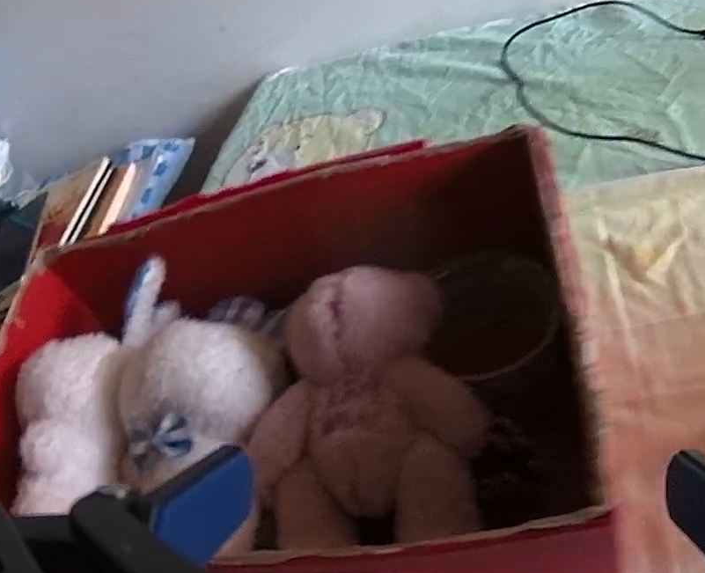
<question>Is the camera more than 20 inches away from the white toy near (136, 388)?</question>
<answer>No.</answer>
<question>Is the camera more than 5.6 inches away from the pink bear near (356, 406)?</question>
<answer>Yes.</answer>
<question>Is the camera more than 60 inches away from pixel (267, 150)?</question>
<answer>No.</answer>
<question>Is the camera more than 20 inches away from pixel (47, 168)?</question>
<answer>Yes.</answer>
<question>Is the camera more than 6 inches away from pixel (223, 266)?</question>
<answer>Yes.</answer>
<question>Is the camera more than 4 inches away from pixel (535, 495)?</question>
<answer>Yes.</answer>
